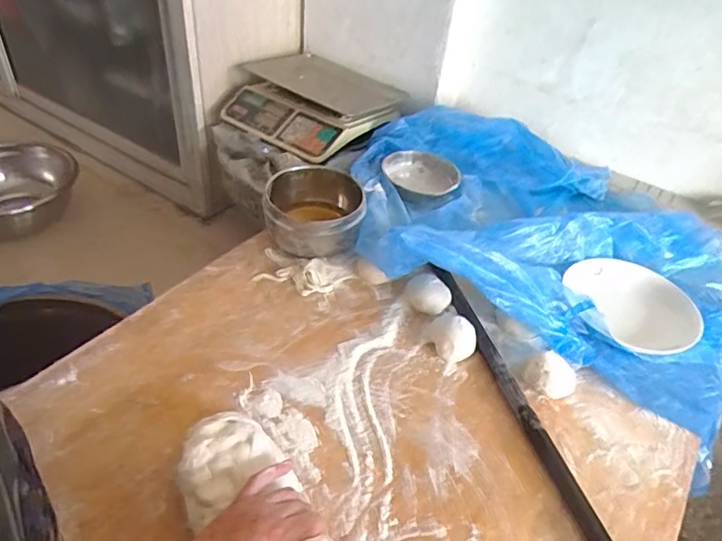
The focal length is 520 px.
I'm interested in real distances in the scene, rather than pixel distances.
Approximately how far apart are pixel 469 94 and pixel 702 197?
550 millimetres

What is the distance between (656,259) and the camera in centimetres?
87.8

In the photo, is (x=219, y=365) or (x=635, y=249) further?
(x=635, y=249)

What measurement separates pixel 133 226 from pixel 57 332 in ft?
1.76

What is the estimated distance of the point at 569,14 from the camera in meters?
1.04

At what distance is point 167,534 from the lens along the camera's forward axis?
1.682 feet

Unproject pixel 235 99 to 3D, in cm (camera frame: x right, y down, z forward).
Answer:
(-28.2, -38.4, 117.4)

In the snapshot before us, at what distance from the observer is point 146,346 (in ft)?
2.26

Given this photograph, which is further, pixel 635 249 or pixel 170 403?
pixel 635 249

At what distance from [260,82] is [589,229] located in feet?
2.62

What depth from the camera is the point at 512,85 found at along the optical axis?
3.885ft

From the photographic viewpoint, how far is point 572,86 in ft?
3.67

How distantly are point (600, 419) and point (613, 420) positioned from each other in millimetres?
18

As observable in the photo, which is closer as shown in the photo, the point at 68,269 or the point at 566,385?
the point at 566,385

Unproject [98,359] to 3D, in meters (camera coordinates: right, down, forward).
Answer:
(-0.334, 0.114, 0.665)

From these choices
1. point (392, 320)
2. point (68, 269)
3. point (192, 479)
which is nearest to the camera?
point (192, 479)

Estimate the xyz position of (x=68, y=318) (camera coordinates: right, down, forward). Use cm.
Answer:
(-51.9, 8.5, 93.0)

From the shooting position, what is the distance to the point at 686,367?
0.72 m

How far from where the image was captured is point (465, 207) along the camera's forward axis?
2.943 ft

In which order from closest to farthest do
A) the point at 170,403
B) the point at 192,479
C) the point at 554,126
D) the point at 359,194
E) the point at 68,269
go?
the point at 192,479 < the point at 170,403 < the point at 359,194 < the point at 554,126 < the point at 68,269

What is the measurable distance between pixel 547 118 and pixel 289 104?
580 mm

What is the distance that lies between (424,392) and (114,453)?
0.36 m

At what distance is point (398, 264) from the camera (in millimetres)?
700
